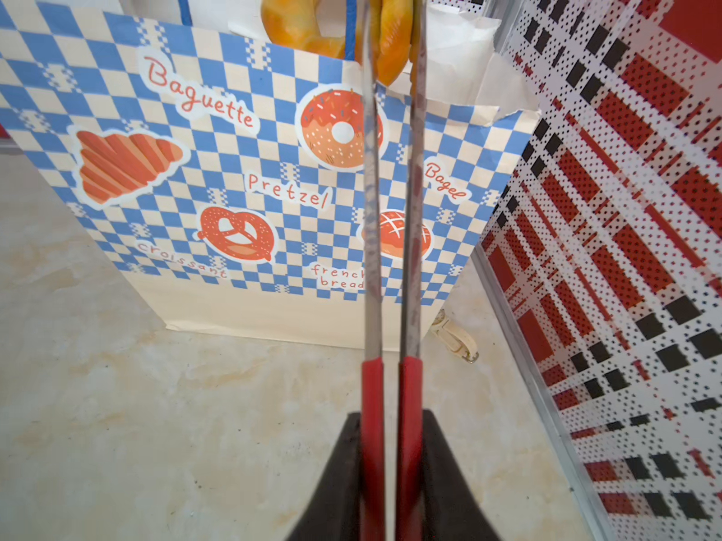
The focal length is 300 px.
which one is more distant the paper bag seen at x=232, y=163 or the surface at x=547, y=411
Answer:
The surface at x=547, y=411 is deeper.
